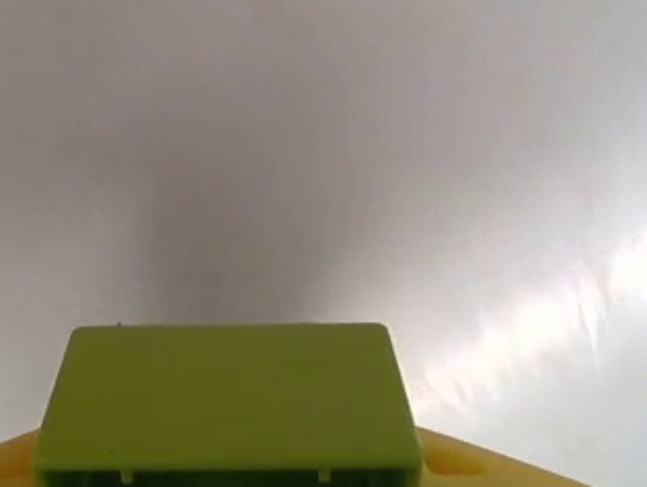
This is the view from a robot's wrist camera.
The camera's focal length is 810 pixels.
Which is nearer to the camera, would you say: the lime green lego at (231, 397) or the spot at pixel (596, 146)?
lime green lego at (231, 397)
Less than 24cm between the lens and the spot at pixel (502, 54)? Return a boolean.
True
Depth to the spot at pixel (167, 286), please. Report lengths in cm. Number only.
13.8
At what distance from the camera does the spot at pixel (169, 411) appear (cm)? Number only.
7.1
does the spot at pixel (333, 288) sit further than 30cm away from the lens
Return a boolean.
False
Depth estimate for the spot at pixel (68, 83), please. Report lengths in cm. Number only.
12.7
